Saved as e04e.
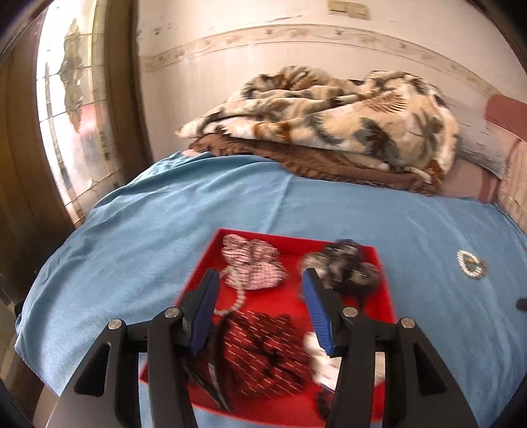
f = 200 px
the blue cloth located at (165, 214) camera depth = 39.4 cm
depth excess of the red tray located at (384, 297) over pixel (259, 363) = 6.1 cm
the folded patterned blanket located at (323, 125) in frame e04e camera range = 48.0 cm
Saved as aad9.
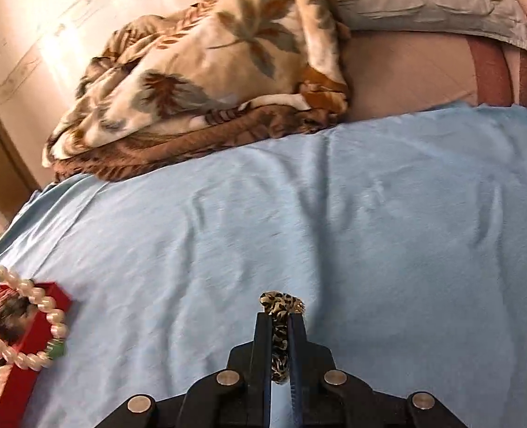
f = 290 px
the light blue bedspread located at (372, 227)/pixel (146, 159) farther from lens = pixel (146, 159)
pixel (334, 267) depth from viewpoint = 21.8 cm
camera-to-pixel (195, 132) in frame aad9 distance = 48.2 cm
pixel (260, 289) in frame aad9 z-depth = 22.5 cm
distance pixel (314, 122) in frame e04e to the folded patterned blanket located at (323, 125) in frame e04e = 2.7 cm
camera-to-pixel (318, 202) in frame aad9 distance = 28.5 cm
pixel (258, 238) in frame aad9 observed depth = 27.5 cm
